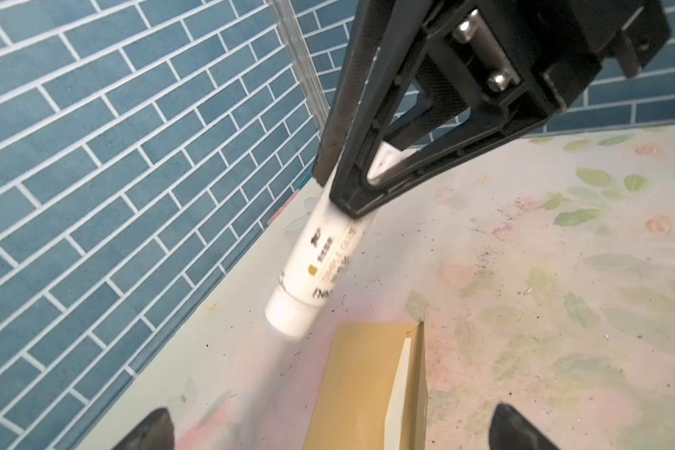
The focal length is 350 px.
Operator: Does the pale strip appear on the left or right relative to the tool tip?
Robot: The answer is right.
